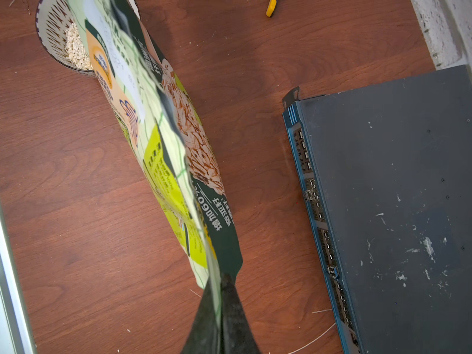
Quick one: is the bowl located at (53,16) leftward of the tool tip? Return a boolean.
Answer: True
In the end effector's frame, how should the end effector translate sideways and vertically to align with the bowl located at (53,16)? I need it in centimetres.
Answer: Left: 20.8 centimetres and up: 14.1 centimetres
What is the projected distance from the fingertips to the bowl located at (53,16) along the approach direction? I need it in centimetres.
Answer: 23.3 centimetres
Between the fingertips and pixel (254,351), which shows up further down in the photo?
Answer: Pixel (254,351)
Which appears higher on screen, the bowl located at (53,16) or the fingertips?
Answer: The bowl located at (53,16)
